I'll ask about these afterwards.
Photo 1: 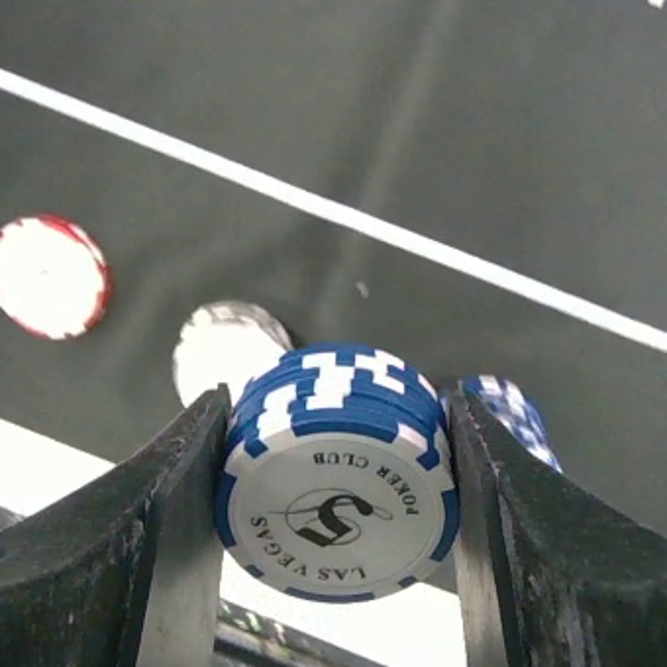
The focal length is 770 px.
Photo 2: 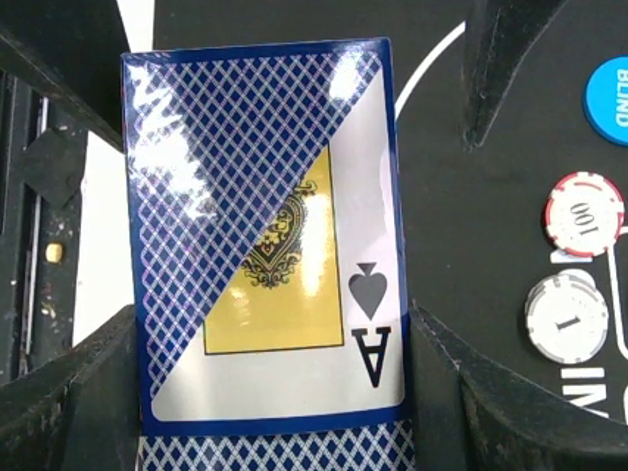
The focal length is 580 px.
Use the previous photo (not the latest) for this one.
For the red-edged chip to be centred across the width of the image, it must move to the right.
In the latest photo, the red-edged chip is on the right.
